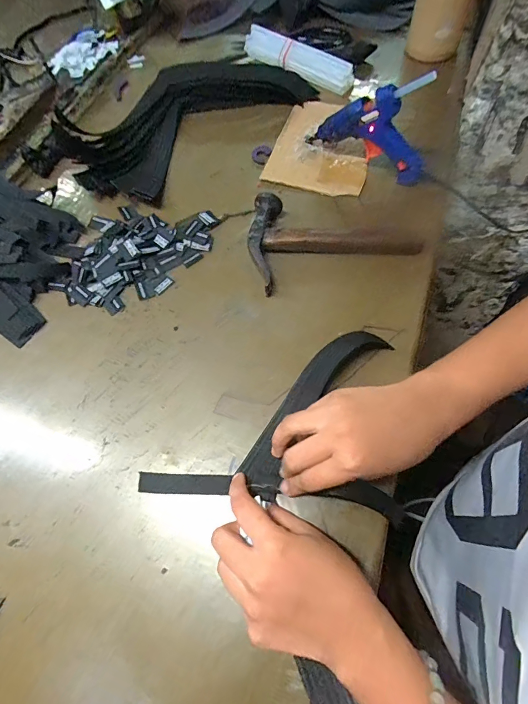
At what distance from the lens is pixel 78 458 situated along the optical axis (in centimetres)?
33.9

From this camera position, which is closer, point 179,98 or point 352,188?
point 352,188

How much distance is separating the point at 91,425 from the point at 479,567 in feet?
1.115

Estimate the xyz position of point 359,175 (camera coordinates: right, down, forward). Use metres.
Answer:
(0.121, -0.222, 0.464)

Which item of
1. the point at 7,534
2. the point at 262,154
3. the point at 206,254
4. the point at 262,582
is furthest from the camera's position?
the point at 262,154

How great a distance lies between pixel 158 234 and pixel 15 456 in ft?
0.900

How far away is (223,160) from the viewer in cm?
51.4

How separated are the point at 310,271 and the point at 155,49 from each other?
550 mm

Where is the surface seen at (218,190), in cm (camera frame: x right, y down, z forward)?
(-6.1, -21.4, 48.8)

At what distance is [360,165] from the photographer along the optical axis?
472mm

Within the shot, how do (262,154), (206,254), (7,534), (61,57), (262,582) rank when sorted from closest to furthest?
(262,582), (7,534), (206,254), (262,154), (61,57)

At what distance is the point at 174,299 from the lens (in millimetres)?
407

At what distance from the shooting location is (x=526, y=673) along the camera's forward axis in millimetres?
190

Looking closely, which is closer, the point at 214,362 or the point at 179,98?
the point at 214,362

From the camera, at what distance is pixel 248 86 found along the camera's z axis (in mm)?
532

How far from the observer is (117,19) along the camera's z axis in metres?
0.613

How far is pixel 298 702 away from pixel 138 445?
0.223 metres

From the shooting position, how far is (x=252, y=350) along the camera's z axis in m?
0.376

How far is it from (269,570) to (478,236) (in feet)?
1.959

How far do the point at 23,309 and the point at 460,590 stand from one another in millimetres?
495

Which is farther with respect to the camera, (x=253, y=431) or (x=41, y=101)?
(x=41, y=101)

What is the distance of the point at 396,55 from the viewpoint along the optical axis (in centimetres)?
59.7

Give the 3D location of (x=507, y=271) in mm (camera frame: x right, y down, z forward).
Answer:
(425, -141, 642)
